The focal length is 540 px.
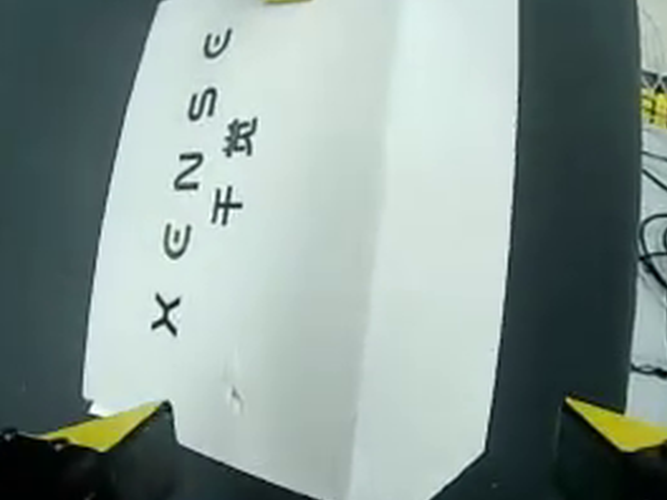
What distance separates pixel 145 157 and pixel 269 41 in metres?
0.07

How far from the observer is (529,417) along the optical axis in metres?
0.24

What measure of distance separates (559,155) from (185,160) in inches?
7.06

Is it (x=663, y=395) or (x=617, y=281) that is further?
(x=663, y=395)

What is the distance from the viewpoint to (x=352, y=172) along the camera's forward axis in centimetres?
15.5

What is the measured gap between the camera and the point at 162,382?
0.19 m

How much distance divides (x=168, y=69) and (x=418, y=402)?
17.2 centimetres

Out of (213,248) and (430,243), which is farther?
(213,248)

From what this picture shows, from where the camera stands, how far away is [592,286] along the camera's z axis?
241 millimetres

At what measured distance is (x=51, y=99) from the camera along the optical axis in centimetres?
27.9

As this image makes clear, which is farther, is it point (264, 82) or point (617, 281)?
point (617, 281)

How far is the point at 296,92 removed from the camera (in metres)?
0.17

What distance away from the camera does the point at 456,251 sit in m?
0.16

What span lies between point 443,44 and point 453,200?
51 millimetres

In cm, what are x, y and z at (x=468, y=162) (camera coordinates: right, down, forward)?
(4.2, -2.7, 16.0)

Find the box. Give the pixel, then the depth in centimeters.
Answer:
[314, 213], 16.0 centimeters

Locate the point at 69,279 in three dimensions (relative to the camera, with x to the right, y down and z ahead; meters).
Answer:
(-0.144, 0.017, 0.265)

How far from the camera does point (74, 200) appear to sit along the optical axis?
10.62 inches
